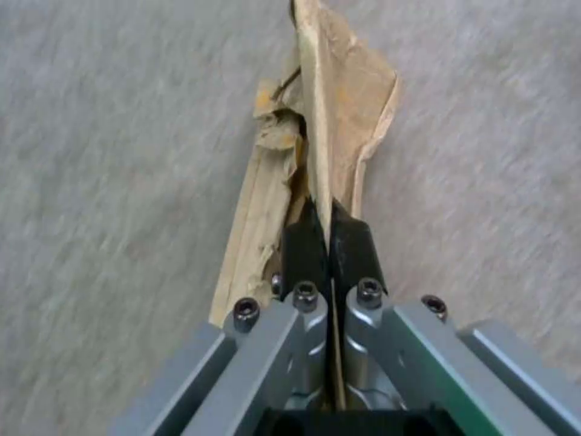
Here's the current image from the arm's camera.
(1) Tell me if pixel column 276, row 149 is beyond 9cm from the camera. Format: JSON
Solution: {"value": true}
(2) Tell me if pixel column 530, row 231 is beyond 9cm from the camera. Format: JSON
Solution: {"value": true}
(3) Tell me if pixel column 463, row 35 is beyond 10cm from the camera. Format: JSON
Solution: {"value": true}
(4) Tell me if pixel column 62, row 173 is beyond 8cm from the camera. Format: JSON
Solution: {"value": true}
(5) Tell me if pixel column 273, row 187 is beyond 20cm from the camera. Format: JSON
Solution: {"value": false}
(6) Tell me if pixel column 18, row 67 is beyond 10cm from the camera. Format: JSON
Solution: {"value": true}
